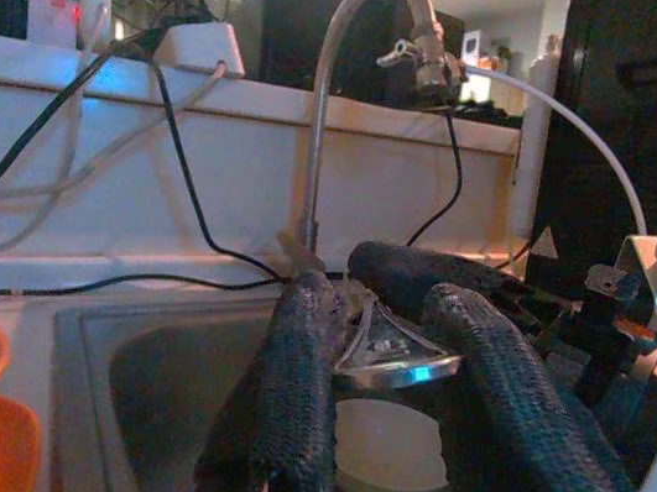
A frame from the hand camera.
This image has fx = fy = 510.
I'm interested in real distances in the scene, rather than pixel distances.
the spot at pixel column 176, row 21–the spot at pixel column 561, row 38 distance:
48 centimetres
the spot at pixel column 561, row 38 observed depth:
65 centimetres
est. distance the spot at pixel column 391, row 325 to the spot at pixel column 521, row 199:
63 centimetres
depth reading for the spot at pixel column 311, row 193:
56 centimetres
